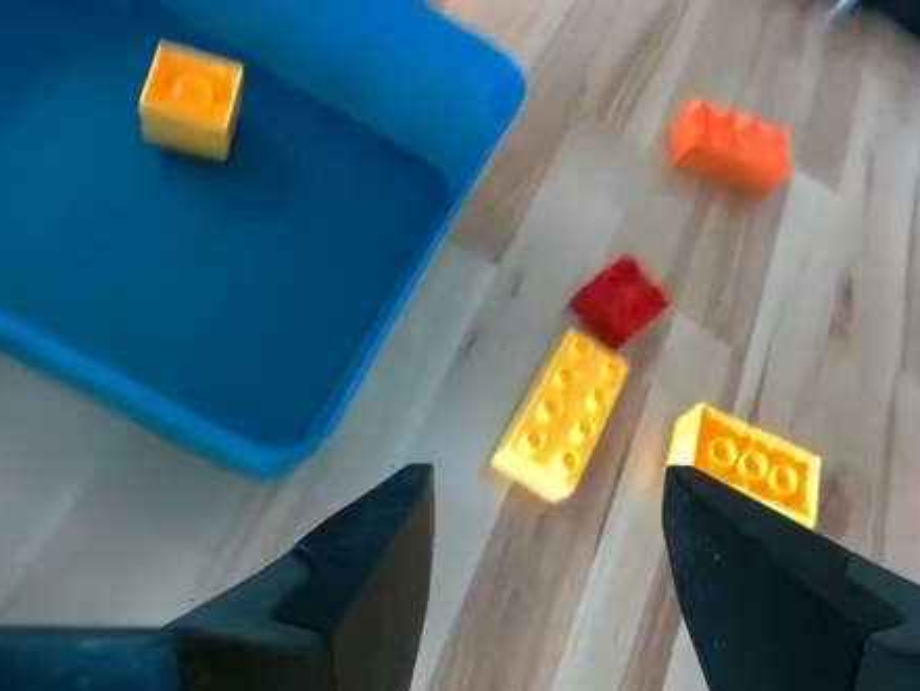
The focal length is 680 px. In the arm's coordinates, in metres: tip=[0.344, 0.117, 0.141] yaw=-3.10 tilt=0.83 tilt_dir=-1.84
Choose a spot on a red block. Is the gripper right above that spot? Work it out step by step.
Red block: pixel (616, 303)
Going straight down, the gripper lands at: (396, 605)
Gap right in the picture ≈ 0.086 m
Gap up in the picture ≈ 0.129 m
Picture right, in the arm's axes = (cos(yaw), sin(yaw)) = (cos(-3.10), sin(-3.10)) = (-0.999, -0.042)
Picture up, in the arm's axes = (-sin(yaw), cos(yaw)) = (0.042, -0.999)
Move = gap right × picture right + gap up × picture up = 0.086 × (-0.999, -0.042) + 0.129 × (0.042, -0.999) = (-0.080, -0.132) m
New position = tip + move = (0.344, 0.117) + (-0.080, -0.132) = (0.264, -0.015) m
Length of the move = √((-0.080)² + (-0.132)²) = 0.154 m
Lined up (within 0.02 m)? 0.154 ≥ 0.02, so no
